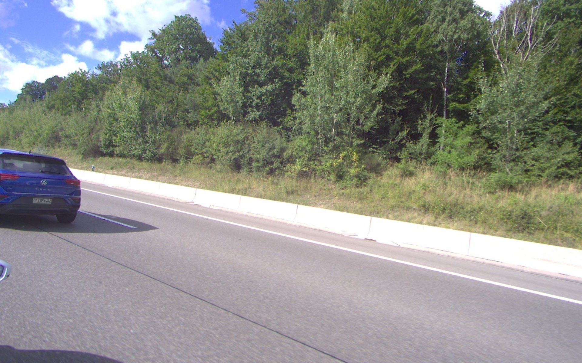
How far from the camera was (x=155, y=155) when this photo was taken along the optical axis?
30207 mm

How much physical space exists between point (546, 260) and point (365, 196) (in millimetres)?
8946

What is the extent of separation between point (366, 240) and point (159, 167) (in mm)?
23477

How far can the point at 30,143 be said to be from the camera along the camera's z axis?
1891 inches

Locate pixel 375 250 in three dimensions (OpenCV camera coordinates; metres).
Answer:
(2.58, 1.82, 9.29)

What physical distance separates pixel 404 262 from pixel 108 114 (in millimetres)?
34361

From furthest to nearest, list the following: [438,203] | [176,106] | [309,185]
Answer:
[176,106] → [309,185] → [438,203]

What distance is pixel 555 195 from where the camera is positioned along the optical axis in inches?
550

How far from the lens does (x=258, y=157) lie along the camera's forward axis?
2159cm

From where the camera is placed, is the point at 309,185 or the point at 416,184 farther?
the point at 309,185

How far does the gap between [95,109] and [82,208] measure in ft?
148

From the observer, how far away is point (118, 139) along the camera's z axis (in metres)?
32.7

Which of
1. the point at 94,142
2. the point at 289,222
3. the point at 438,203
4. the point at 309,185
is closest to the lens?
the point at 289,222

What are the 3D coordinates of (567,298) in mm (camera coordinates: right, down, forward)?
(5814, 2218, 6327)

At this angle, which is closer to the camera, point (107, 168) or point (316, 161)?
point (316, 161)

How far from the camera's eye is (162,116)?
31.8 metres

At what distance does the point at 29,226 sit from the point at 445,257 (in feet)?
36.8

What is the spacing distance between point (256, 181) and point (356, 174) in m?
7.29

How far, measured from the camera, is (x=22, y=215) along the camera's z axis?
16.6 ft

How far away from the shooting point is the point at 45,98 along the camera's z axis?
52579 millimetres

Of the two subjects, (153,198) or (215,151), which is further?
(215,151)

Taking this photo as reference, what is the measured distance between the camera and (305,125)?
19.6 meters

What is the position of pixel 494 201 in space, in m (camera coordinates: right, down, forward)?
(9.60, 0.56, 14.18)
